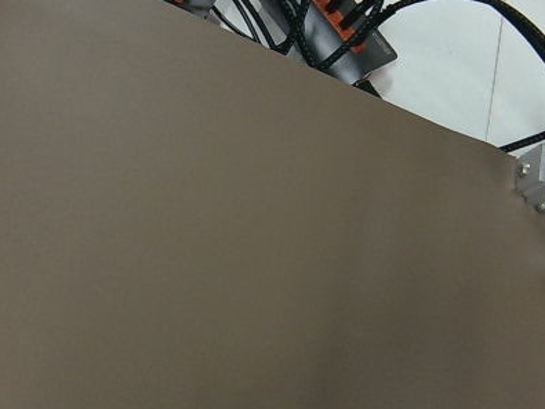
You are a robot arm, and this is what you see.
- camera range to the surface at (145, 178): 32cm
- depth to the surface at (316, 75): 37cm
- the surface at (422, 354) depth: 34cm
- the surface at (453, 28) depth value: 53cm
